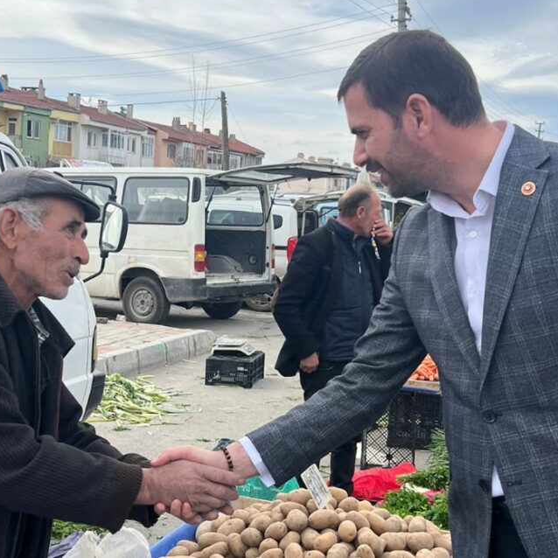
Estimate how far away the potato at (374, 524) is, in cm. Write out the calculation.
Opposite edges: (362, 511), (379, 535)
Physical size ~ 15.0 cm
Apparent size = sqrt((379 - 362)**2 + (535 - 511)**2) = 29 px
Focal length ~ 780 px
Distance = focal length * physical size / apparent size = 780 * 15.0 / 29 = 403.4 cm
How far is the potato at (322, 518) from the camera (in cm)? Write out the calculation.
Opposite edges: (308, 520), (338, 520)
Physical size ~ 14.6 cm
Apparent size = 338 - 308 = 30 px
Distance = focal length * physical size / apparent size = 780 * 14.6 / 30 = 379.6 cm
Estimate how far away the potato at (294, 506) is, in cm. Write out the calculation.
Opposite edges: (280, 511), (304, 506)
Physical size ~ 12.6 cm
Apparent size = sqrt((304 - 280)**2 + (511 - 506)**2) = 25 px
Distance = focal length * physical size / apparent size = 780 * 12.6 / 25 = 393.1 cm
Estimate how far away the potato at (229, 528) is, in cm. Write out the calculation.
Opposite edges: (216, 531), (245, 523)
Physical size ~ 15.2 cm
Apparent size = sqrt((245 - 216)**2 + (531 - 523)**2) = 30 px
Distance = focal length * physical size / apparent size = 780 * 15.2 / 30 = 395.2 cm
